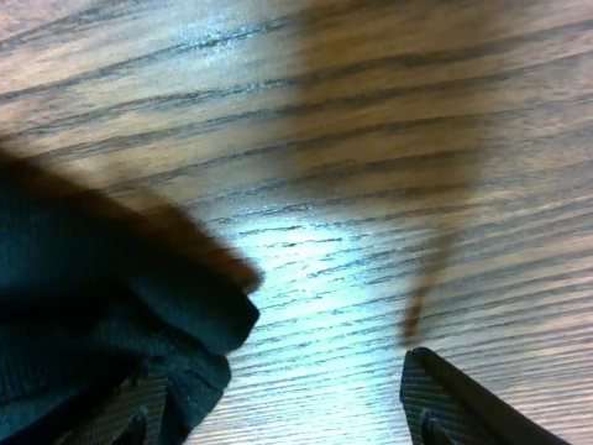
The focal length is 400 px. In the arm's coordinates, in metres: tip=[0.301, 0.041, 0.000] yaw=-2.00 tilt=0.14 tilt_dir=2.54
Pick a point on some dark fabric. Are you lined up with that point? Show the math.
Dark fabric: at (37, 296)
Spot straight below the gripper: (283, 334)
Error right in the image ~ -0.053 m
Error up in the image ~ 0.021 m
Image right, in the arm's axes = (cos(yaw), sin(yaw)) = (cos(-2.00), sin(-2.00)) = (-0.416, -0.909)
Image up, in the arm's axes = (-sin(yaw), cos(yaw)) = (0.909, -0.416)
Move = error right * image right + error up * image up = -0.053 * (-0.416, -0.909) + 0.021 * (0.909, -0.416) = (0.041, 0.039) m
Goal = tip + move = (0.301, 0.041) + (0.041, 0.039) = (0.342, 0.080) m
Distance to move = sqrt(0.041**2 + 0.039**2) = 0.057 m
Lined up (within 0.02 m)? 0.057 >= 0.02, so no
